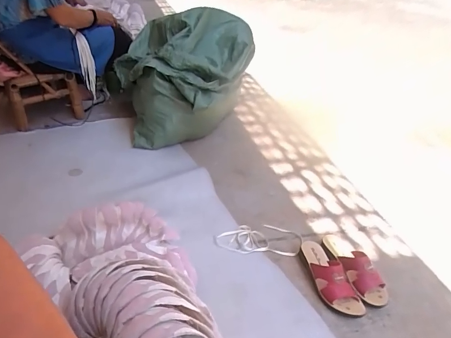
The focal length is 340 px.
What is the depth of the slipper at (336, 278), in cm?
89.2
